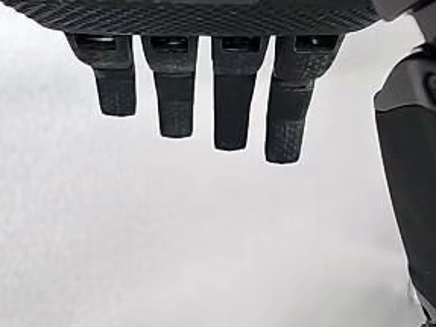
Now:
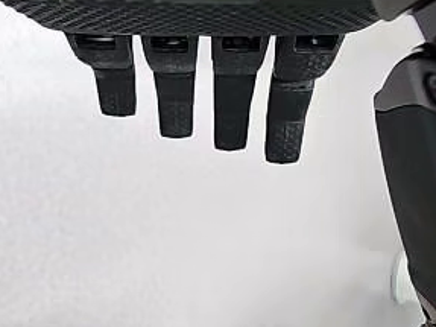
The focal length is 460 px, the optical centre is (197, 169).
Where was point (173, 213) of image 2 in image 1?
[223, 225]
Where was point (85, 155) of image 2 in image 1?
[149, 172]
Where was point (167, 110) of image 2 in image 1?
on the gripper
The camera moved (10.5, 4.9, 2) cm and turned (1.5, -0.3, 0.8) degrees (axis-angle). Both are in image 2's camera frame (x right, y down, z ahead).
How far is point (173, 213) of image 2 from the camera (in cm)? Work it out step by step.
Match in image 1: (223, 225)
Lens distortion: small
Corrected for the turn = (223, 225) rotated by (-1.5, 0.3, -0.8) degrees = (226, 237)
Parallax in x = 226 - 173 = 53 px
Pixels from centre = 226 - 197 = 29 px
Depth = (focal length * move right - pixels from centre * move ahead) / parallax = (460 * 10.5 - 29 * 2) / 53 = (4830 - 58) / 53 = 4772 / 53 = 90.0 cm
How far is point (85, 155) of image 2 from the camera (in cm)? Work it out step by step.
Match in image 1: (149, 172)
Lens distortion: small
Corrected for the turn = (149, 172) rotated by (-1.5, 0.3, -0.8) degrees = (152, 185)
Parallax in x = 152 - 85 = 67 px
Pixels from centre = 152 - 197 = -45 px
Depth = (focal length * move right - pixels from centre * move ahead) / parallax = (460 * 10.5 - (-45) * 2) / 67 = (4830 - (-90)) / 67 = 4920 / 67 = 73.4 cm
